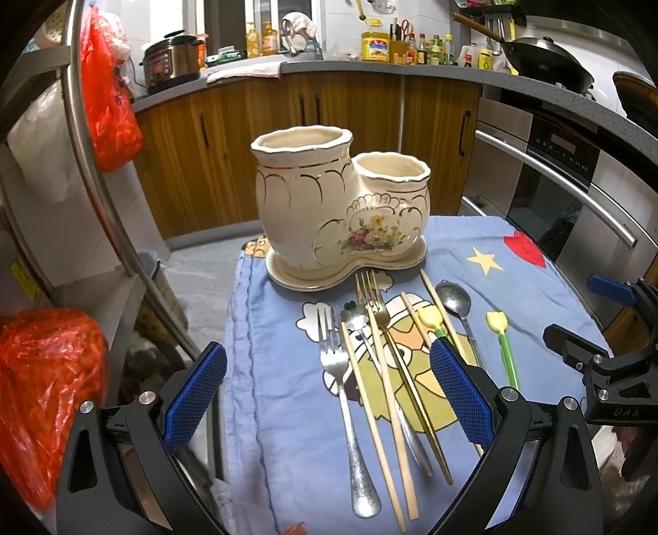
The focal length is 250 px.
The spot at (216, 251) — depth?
Approx. 1145 millimeters.
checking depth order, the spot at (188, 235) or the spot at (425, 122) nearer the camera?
The spot at (425, 122).
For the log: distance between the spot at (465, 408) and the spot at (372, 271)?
Approx. 210 millimeters.
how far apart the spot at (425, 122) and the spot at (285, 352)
Approx. 944 millimeters.
